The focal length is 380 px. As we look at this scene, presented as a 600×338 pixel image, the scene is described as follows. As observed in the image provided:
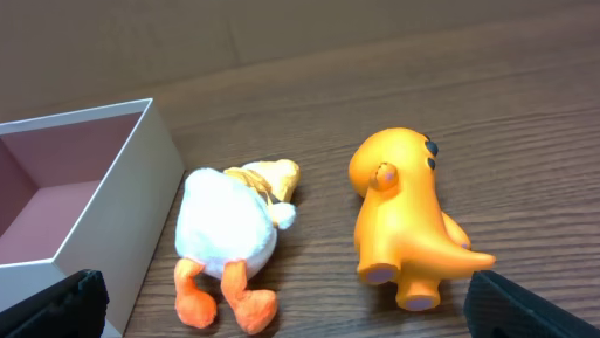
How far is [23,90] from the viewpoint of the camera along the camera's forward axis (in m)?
0.61

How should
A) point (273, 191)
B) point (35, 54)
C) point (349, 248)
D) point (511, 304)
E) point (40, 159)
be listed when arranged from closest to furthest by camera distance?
point (511, 304)
point (349, 248)
point (273, 191)
point (40, 159)
point (35, 54)

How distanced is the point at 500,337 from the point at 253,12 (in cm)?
55.4

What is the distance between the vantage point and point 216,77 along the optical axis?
0.59 meters

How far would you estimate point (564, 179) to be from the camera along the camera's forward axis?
31.2 cm

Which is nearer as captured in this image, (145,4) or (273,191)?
(273,191)

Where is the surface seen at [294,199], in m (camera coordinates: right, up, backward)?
(-0.006, -0.027, -0.349)

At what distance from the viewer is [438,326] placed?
9.47 inches

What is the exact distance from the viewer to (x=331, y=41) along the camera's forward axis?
589 mm

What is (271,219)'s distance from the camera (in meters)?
0.28

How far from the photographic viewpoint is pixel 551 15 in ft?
1.77

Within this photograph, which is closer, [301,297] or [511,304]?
[511,304]

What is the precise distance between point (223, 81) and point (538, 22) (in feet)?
1.49

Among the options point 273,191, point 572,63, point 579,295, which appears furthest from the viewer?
point 572,63

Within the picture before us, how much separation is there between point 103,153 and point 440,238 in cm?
34.9

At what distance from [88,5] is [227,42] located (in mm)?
210

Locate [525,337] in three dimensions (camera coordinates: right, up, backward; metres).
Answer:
(0.043, -0.032, -0.076)

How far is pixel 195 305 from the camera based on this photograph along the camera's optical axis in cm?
25.7

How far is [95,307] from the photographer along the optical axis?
0.09 m

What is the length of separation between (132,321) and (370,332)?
172mm

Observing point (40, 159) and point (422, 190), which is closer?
point (422, 190)

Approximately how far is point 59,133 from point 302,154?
0.26 meters

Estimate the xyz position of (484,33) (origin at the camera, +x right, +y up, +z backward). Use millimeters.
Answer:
(259, 191, -536)
